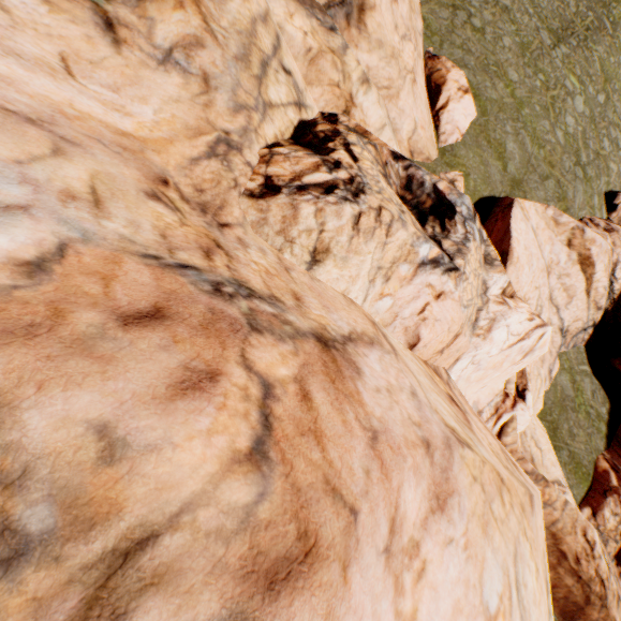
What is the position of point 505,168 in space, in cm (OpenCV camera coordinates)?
(811, -589, 1437)

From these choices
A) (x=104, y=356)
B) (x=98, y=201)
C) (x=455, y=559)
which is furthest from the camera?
(x=98, y=201)

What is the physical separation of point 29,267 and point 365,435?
8.66 ft

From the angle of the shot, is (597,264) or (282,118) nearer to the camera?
(282,118)

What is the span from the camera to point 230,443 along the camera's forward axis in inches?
77.1

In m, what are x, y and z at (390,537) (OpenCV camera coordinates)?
(0.54, 1.53, 2.33)

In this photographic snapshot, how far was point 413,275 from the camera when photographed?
225 inches

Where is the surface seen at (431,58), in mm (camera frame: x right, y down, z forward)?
(4955, -10330, 14087)

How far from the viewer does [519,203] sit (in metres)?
12.7

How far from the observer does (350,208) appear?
204 inches

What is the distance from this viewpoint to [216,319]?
2.71 meters

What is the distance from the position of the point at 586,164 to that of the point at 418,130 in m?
11.9

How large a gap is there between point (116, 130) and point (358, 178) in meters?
3.50

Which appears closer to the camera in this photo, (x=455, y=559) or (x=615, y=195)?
(x=455, y=559)

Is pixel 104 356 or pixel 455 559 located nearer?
pixel 104 356

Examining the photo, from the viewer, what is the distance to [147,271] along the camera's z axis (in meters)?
2.81

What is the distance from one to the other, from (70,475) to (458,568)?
303 centimetres

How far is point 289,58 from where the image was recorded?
788 cm

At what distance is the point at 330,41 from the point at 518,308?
7.75 metres

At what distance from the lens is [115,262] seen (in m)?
2.72

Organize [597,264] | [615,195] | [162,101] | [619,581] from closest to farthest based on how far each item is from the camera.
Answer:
[162,101] < [619,581] < [597,264] < [615,195]

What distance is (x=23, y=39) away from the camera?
406cm

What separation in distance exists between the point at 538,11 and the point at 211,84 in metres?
23.2
